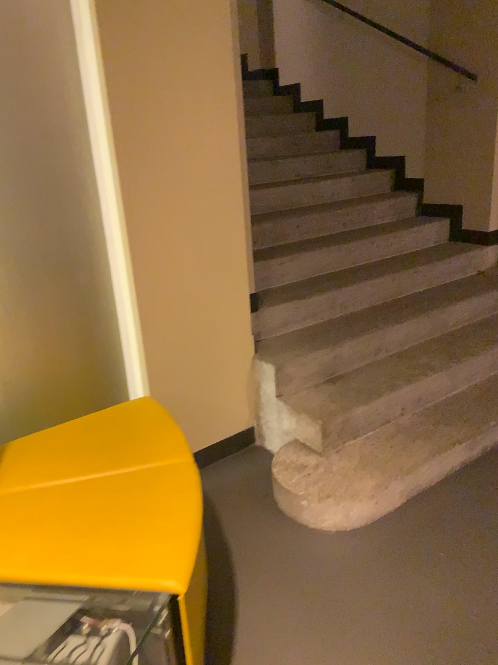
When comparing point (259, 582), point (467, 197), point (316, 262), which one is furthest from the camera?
point (467, 197)

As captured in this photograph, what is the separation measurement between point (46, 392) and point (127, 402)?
34 cm

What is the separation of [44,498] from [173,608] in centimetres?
51

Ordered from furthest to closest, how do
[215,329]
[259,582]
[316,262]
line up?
[316,262] → [215,329] → [259,582]

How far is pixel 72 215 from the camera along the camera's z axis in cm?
207

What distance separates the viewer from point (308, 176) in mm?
3994

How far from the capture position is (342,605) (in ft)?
5.73

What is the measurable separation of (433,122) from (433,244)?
0.87m

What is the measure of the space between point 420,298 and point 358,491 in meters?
1.53

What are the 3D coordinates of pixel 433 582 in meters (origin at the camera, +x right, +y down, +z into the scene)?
(0.61, 0.84, 1.81)

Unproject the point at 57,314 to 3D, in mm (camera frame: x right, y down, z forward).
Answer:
(-733, -42, 2119)

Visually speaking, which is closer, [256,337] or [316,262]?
[256,337]

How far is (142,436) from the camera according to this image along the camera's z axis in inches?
71.7

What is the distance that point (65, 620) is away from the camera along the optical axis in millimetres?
1226

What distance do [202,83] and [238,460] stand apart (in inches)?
64.4

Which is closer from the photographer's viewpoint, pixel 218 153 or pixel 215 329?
pixel 218 153

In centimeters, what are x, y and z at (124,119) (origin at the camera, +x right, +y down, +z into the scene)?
(-44, -73, 196)

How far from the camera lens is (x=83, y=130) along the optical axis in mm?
2027

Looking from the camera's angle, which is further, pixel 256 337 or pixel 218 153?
pixel 256 337

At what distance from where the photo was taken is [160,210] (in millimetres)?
2133

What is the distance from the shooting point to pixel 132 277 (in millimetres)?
2133

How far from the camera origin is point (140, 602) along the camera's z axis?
1.28 metres

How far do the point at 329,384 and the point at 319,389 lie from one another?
0.22 ft
